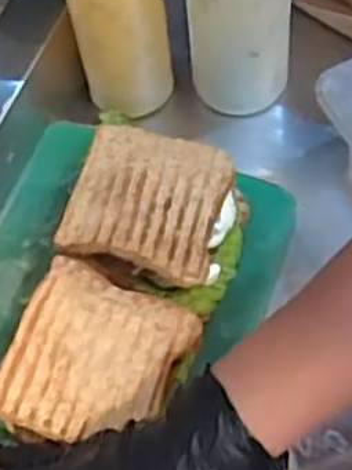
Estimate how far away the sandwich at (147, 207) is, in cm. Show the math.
Opposite edges: (78, 174), (230, 226)
True size ~ 10.7 cm
Apparent size = sqrt((230 - 78)**2 + (226 - 174)**2) = 161 px
Focal length ~ 880 px
Depth = focal length * true size / apparent size = 880 * 10.7 / 161 = 58.5 cm
